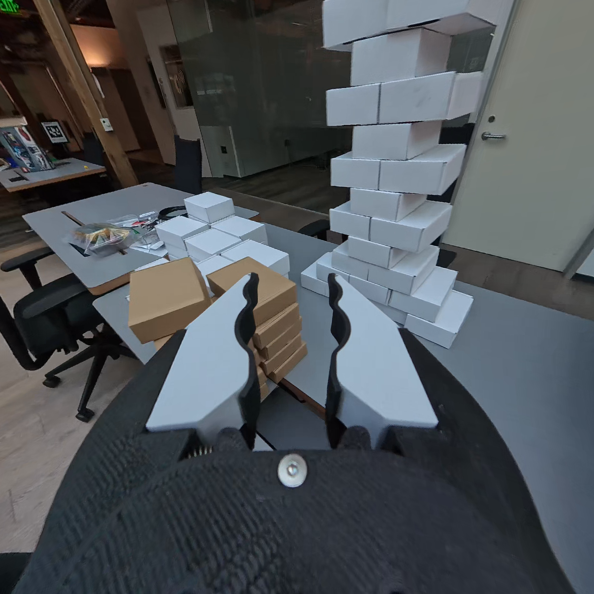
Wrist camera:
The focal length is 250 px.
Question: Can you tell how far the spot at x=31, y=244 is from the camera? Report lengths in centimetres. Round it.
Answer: It's roughly 300 centimetres from the lens.

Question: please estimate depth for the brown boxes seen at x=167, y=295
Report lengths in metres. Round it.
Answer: Estimated at 0.38 metres.

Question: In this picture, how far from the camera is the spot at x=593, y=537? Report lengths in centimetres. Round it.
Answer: About 33 centimetres from the camera.

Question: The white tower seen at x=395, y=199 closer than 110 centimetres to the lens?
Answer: Yep.

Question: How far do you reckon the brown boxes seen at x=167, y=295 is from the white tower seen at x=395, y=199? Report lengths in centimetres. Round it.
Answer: Approximately 43 centimetres.

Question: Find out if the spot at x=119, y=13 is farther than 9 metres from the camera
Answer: Nope.

